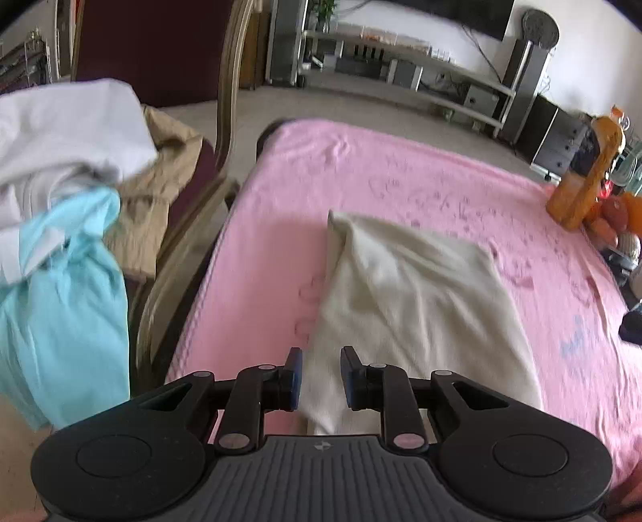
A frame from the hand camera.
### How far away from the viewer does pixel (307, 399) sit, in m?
The distance between the lens and pixel (307, 399) is 0.186 meters.

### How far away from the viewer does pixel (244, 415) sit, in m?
The distance between the lens and pixel (244, 415) is 0.071 meters.

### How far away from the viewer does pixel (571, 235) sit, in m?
The distance between the lens and pixel (571, 235) is 0.464 meters.

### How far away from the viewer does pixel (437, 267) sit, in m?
The distance between the lens and pixel (437, 267) is 0.280 meters.

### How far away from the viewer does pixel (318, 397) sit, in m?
The distance between the lens and pixel (318, 397) is 0.186 meters.

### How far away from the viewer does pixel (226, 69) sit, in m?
The distance between the lens and pixel (226, 69) is 0.329 meters.

